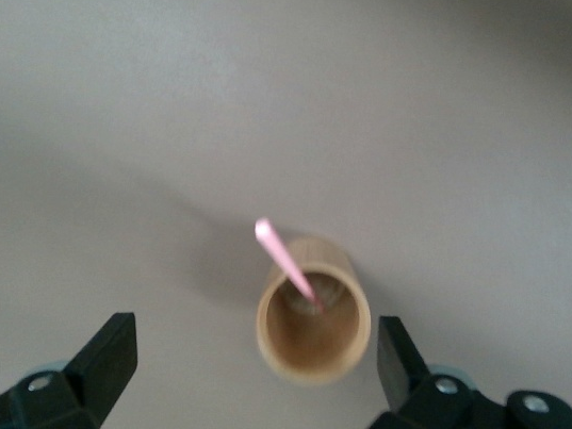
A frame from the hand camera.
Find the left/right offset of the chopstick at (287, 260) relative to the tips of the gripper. 1.1 centimeters right.
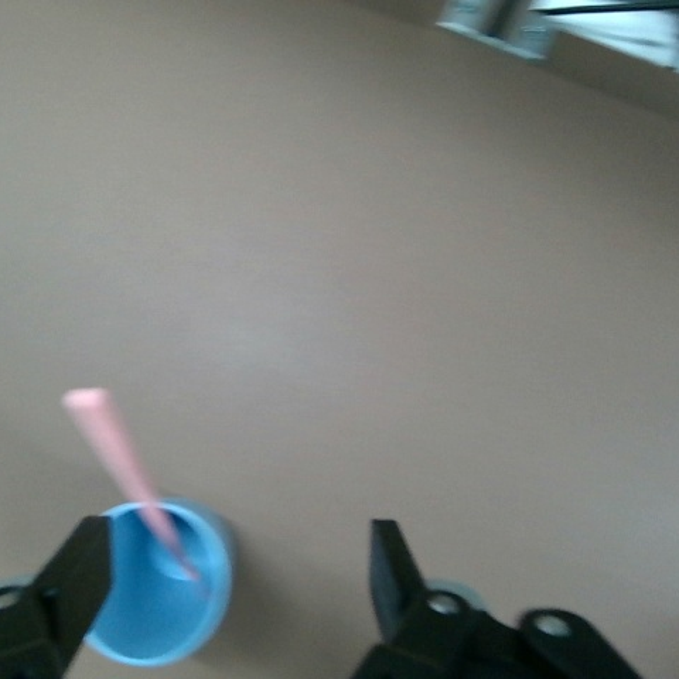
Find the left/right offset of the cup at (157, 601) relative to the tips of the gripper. 6.2 centimeters left.
